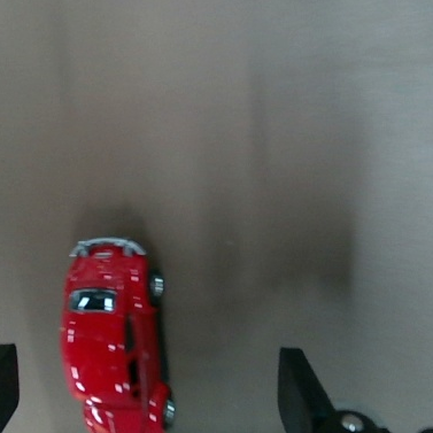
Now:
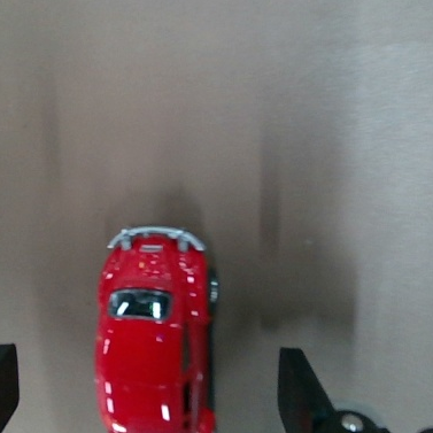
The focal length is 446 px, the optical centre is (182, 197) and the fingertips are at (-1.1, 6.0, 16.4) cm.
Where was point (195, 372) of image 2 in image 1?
[141, 353]
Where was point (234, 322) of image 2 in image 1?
[180, 310]
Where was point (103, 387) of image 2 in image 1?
[70, 369]
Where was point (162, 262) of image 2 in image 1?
[111, 266]
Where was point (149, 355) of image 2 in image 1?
[103, 341]
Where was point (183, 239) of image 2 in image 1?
[127, 246]
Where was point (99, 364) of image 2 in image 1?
[64, 350]
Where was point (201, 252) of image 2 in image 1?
[143, 256]
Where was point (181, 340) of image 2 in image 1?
[125, 328]
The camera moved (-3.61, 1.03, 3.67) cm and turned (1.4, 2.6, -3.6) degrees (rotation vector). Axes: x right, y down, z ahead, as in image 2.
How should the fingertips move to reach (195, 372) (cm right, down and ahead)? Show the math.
Same point in image 1: (141, 353)
Lens distortion: small
With the camera's turn undone = (141, 353) rotated by (-1.4, -2.6, 3.6) degrees = (110, 363)
Shift in x = 110 − 195 = -85 px
Pixels from centre = 110 − 182 = -72 px
Depth = (focal length × move right − pixels from centre × move ahead) ÷ shift = (446 × (-3.61) − (-72) × 3.67) ÷ (-85) = (-1610.06 − (-264.24)) ÷ (-85) = -1345.82 ÷ (-85) = 15.8 cm
Right of the camera = (x − centre x) × depth ÷ focal length = (195 − 182) × 15.8 ÷ 446 = 0.5 cm
Down from the camera = (y − centre y) × depth ÷ focal length = (372 − 197) × 15.8 ÷ 446 = 6.2 cm
Offset = (right, down, depth) − fingertips = (0.5, 6.2, 15.8) − (-1.1, 6.0, 16.4) = (1.6, 0.2, -0.6) cm
Between the fingers? yes
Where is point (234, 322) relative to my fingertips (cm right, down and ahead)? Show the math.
Same point in image 1: (180, 310)
Lens distortion: small
With the camera's turn undone = (180, 310) rotated by (-1.4, -2.6, 3.6) degrees = (152, 321)
Shift in x = 152 − 234 = -82 px
Pixels from centre = 152 − 182 = -30 px
Depth = (focal length × move right − pixels from centre × move ahead) ÷ shift = (446 × (-3.61) − (-30) × 3.67) ÷ (-82) = (-1610.06 − (-110.1)) ÷ (-82) = -1499.96 ÷ (-82) = 18.3 cm
Right of the camera = (x − centre x) × depth ÷ focal length = (234 − 182) × 18.3 ÷ 446 = 2.1 cm
Down from the camera = (y − centre y) × depth ÷ focal length = (322 − 197) × 18.3 ÷ 446 = 5.1 cm
Offset = (right, down, depth) − fingertips = (2.1, 5.1, 18.3) − (-1.1, 6.0, 16.4) = (3.2, -0.9, 1.9) cm
Between the fingers? no
